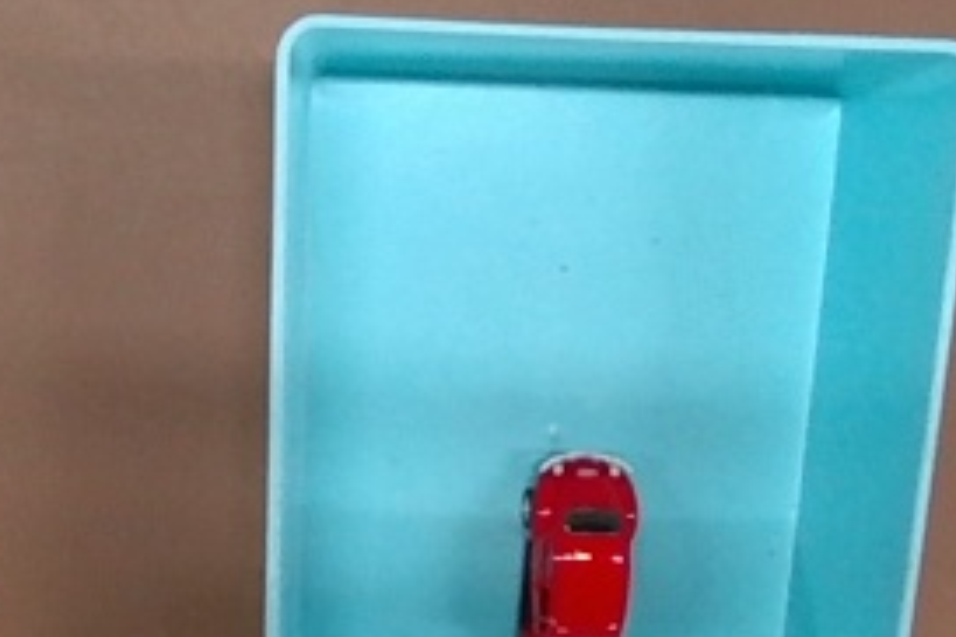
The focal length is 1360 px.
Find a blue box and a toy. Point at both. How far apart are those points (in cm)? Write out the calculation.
Blue box: at (670, 250), depth ≈ 56.8 cm
Toy: at (576, 512), depth ≈ 56.0 cm
Difference in the image plane ≈ 11.7 cm
Depth difference = 56.8 − 56.0 = 0.8 cm
Total distance = √(difference in the image plane² + depth difference²) = √(11.7² + 0.8²) = 11.7 cm
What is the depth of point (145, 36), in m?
0.542
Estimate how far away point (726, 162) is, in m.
0.560
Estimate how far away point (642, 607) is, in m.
0.607
